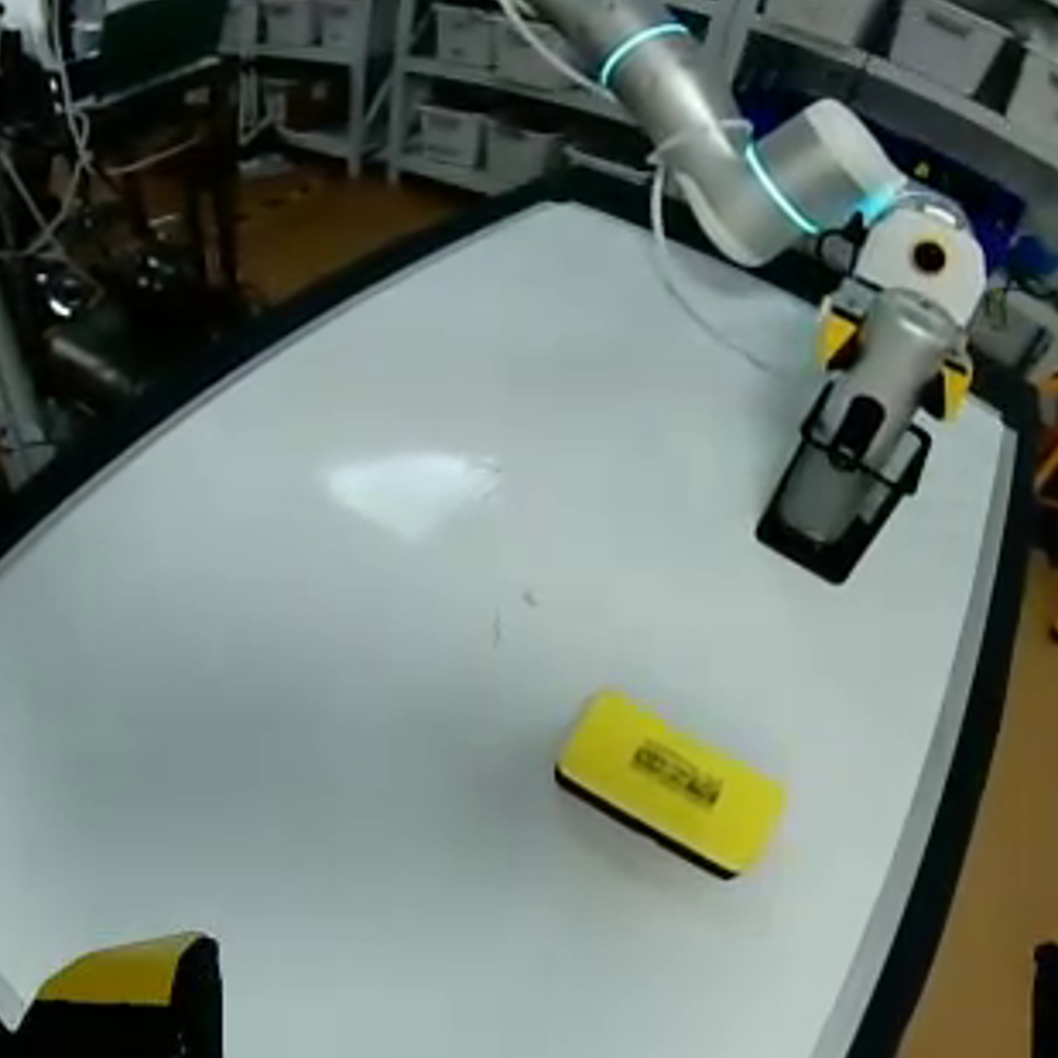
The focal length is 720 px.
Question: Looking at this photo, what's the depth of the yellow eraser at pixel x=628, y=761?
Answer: Seen from the camera, the yellow eraser at pixel x=628, y=761 lies at a depth of 13.7 inches.

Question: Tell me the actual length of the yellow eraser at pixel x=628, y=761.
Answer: The estimated length of the yellow eraser at pixel x=628, y=761 is 4.3 inches.

